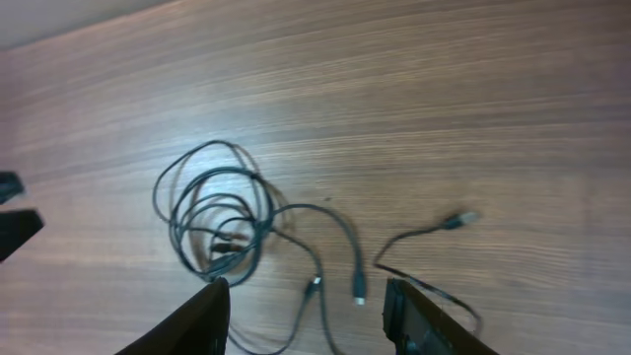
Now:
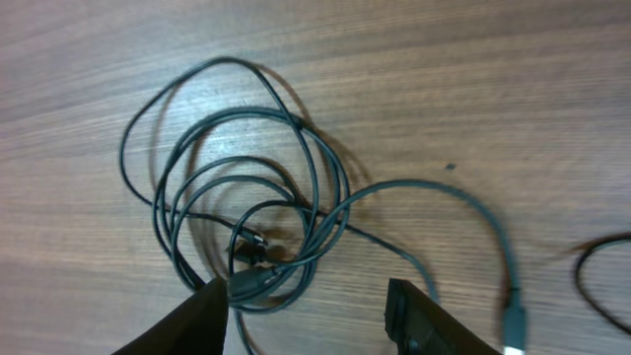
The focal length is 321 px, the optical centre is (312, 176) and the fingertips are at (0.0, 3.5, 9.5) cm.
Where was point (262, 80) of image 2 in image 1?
[234, 153]
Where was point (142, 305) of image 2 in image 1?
[155, 288]
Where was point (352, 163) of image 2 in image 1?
[280, 197]
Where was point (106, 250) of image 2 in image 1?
[136, 253]
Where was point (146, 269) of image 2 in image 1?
[160, 264]
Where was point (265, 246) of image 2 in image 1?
[231, 244]
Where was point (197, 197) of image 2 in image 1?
[195, 215]
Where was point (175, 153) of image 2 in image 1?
[185, 191]
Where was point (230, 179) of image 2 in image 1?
[214, 206]
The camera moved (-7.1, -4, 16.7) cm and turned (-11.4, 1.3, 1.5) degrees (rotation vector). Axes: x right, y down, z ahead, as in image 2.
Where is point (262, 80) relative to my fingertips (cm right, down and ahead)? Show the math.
In image 1: (234, 153)
Lens distortion: small
Corrected for the turn = (234, 153) rotated by (11.4, -1.3, -1.5) degrees = (222, 89)
Parallax in x = 222 - 262 = -40 px
Pixels from centre = 222 - 312 = -90 px
Depth = (focal length * move right - pixels from centre * move ahead) / parallax = (321 * (-7.1) - (-90) * 16.7) / (-40) = (-2279.1 - (-1503)) / (-40) = -776.1 / (-40) = 19.4 cm
Right of the camera = (x - centre x) * depth / focal length = (262 - 312) * 19.4 / 321 = -3.0 cm
Down from the camera = (y - centre y) * depth / focal length = (80 - 176) * 19.4 / 321 = -5.8 cm
Offset = (right, down, depth) - fingertips = (-3.0, -5.8, 19.4) - (0.0, 3.5, 9.5) = (-3.0, -9.3, 9.9) cm
Between the fingers? no
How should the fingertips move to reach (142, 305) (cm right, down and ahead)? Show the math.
In image 1: (155, 288)
Lens distortion: small
Corrected for the turn = (155, 288) rotated by (11.4, -1.3, -1.5) degrees = (156, 225)
Parallax in y = 225 - 305 = -80 px
Pixels from centre = 225 - 176 = 49 px
Depth = (focal length * move down - pixels from centre * move ahead) / parallax = (321 * (-4) - 49 * 16.7) / (-80) = (-1284 - 818.3) / (-80) = -2102.3 / (-80) = 26.3 cm
Right of the camera = (x - centre x) * depth / focal length = (142 - 312) * 26.3 / 321 = -13.9 cm
Down from the camera = (y - centre y) * depth / focal length = (305 - 176) * 26.3 / 321 = 10.6 cm
Offset = (right, down, depth) - fingertips = (-13.9, 10.6, 26.3) - (0.0, 3.5, 9.5) = (-13.9, 7.1, 16.8) cm
Between the fingers? no
